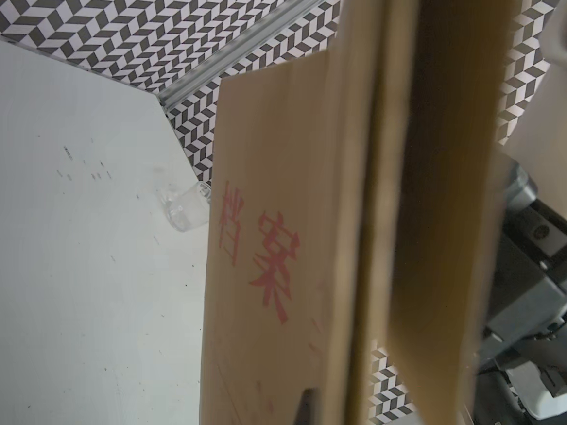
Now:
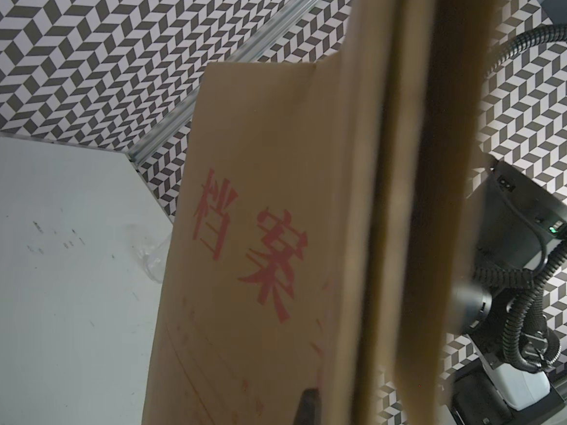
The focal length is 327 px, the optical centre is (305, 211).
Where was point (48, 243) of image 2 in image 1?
[76, 172]
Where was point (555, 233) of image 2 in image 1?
moved
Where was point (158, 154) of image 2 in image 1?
[188, 102]
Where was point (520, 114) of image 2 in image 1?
out of view
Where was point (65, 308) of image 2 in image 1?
[89, 239]
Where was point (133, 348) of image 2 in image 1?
[151, 291]
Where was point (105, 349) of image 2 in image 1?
[124, 287]
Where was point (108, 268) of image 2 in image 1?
[132, 208]
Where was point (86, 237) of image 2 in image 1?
[113, 173]
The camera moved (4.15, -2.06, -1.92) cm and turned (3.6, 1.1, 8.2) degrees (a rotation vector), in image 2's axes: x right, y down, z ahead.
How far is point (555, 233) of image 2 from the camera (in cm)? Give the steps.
In image 1: it moved, so can't triangulate
Estimated depth ≈ 20.4 cm
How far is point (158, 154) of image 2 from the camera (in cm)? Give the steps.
In image 1: (188, 102)
Lens distortion: small, but non-square pixels can throw off triangulation
Estimated depth ≈ 81.0 cm
